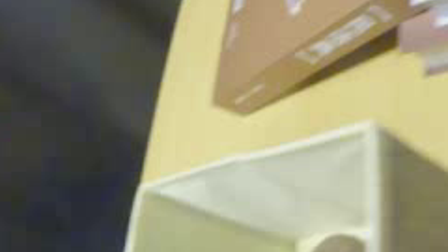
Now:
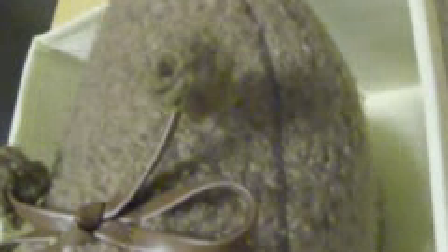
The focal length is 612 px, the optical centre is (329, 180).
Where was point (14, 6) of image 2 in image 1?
[108, 118]
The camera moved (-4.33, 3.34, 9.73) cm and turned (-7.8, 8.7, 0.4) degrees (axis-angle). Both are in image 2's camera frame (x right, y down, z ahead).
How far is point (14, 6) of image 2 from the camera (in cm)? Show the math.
In image 1: (108, 118)
Lens distortion: too large to triangulate
Depth by eye ≈ 72.5 cm
